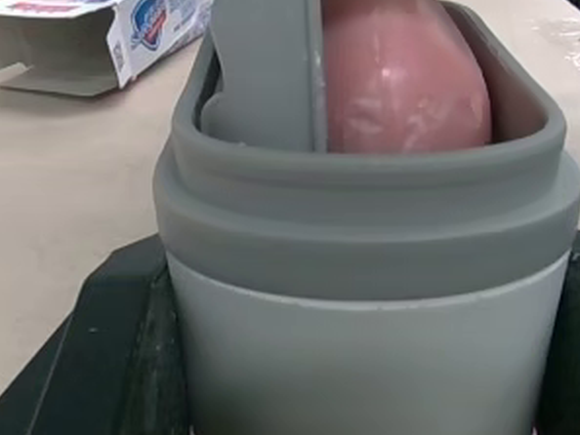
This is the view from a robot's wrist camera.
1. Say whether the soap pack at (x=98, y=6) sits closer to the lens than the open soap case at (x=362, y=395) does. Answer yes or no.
no
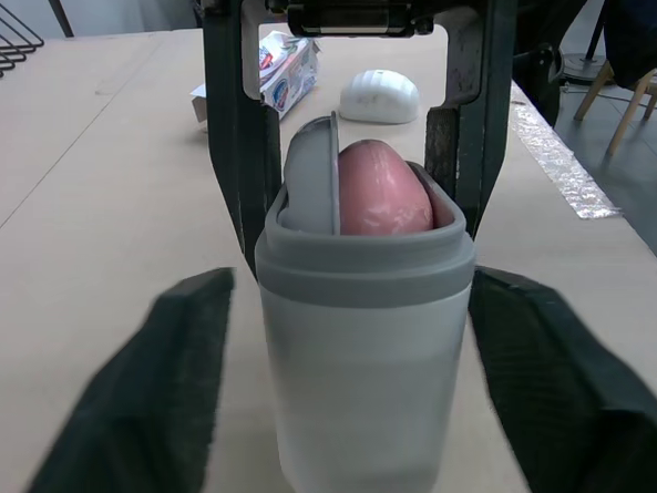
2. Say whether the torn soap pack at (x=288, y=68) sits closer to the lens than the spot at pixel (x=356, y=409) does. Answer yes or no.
no
